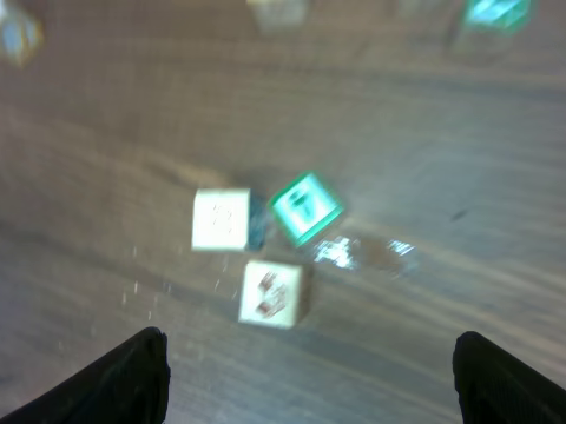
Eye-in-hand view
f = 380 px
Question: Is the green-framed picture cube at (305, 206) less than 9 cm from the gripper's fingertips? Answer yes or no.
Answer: No

